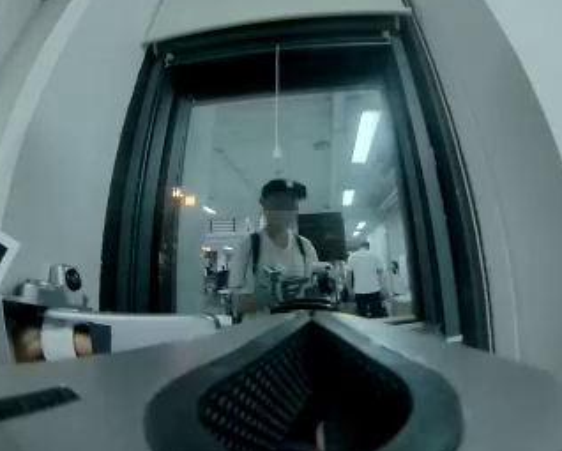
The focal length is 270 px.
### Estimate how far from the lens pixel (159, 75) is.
65.4 centimeters.

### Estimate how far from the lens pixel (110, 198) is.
56.1 centimeters.

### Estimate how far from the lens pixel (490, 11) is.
25.5 centimeters.

